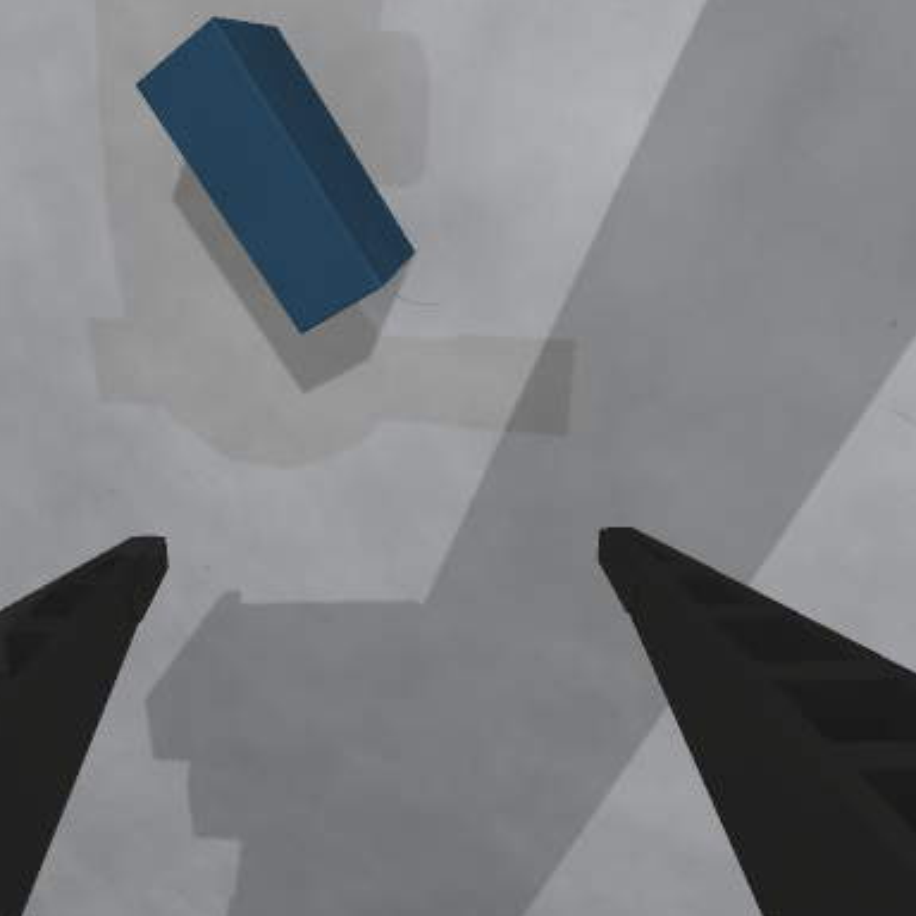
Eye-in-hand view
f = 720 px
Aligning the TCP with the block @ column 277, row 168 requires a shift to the left.
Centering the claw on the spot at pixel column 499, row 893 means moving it 1.9 inches right and 8.8 inches down.
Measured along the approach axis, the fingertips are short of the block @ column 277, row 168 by 2.4 inches.
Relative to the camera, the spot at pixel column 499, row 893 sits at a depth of 11.4 inches.
